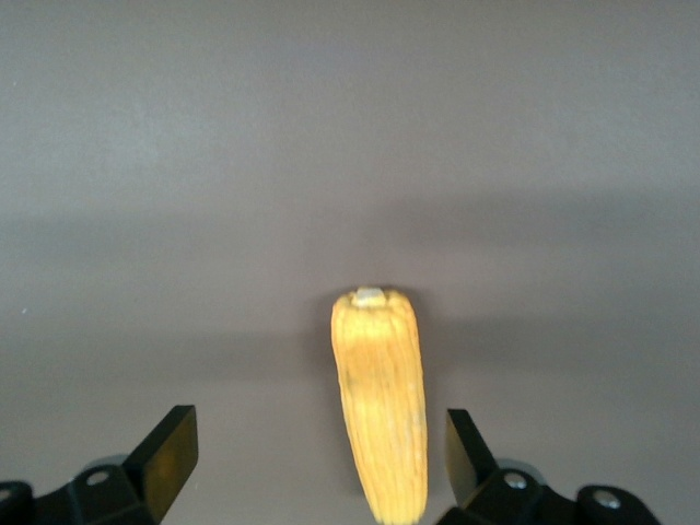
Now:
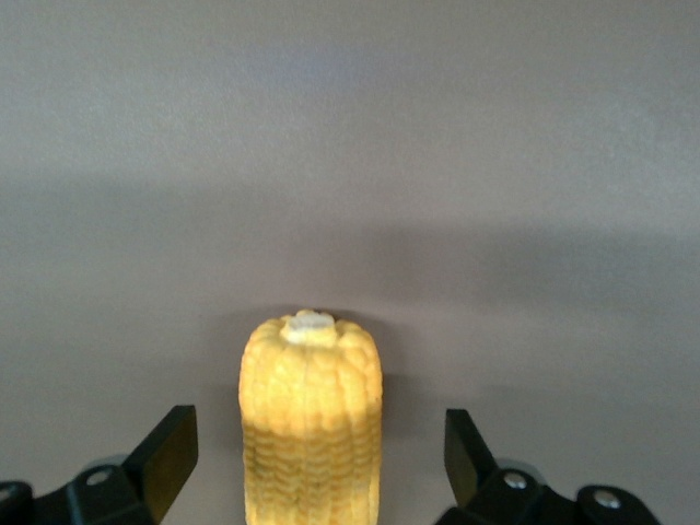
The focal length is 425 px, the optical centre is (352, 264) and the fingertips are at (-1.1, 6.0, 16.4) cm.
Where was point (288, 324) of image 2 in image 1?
[355, 297]
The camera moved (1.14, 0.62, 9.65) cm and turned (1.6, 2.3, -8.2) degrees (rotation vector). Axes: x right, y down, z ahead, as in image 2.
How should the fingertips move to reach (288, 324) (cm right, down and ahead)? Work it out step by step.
Same point in image 1: (355, 297)
Lens distortion: small
Without the rotation = (355, 297) rotated by (-1.6, -2.3, 8.2) degrees = (332, 308)
Shift in x = 332 − 288 = 44 px
Pixels from centre = 332 − 352 = -20 px
Depth = (focal length × move right − pixels from centre × move ahead) / shift = (425 × 1.14 − (-20) × 9.65) / 44 = (484.5 − (-193)) / 44 = 677.5 / 44 = 15.4 cm
Right of the camera = (x − centre x) × depth / focal length = (288 − 352) × 15.4 / 425 = -2.3 cm
Down from the camera = (y − centre y) × depth / focal length = (324 − 264) × 15.4 / 425 = 2.2 cm
Offset = (right, down, depth) − fingertips = (-2.3, 2.2, 15.4) − (-1.1, 6.0, 16.4) = (-1.2, -3.8, -1.0) cm
Between the fingers? no
